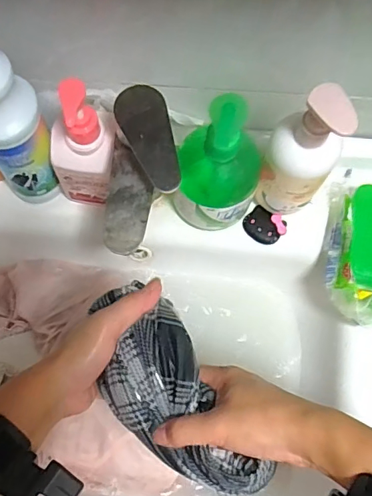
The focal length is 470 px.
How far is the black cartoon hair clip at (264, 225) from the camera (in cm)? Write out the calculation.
Edges: (249, 211), (279, 239)
Real size ~ 4.3 cm
Size in pixels = sqrt((279 - 249)**2 + (239 - 211)**2) = 41 px
Distance from the camera = focal length * real size / size in pixels = 470 * 4.3 / 41 = 49.3 cm
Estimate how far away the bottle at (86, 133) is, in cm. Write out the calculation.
Edges: (82, 81), (69, 199)
Real size ~ 11.1 cm
Size in pixels = sqrt((82 - 69)**2 + (199 - 81)**2) = 119 px
Distance from the camera = focal length * real size / size in pixels = 470 * 11.1 / 119 = 43.8 cm
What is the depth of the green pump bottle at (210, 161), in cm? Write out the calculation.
Edges: (228, 93), (210, 231)
Real size ~ 12.8 cm
Size in pixels = sqrt((228 - 210)**2 + (231 - 93)**2) = 139 px
Distance from the camera = focal length * real size / size in pixels = 470 * 12.8 / 139 = 43.3 cm
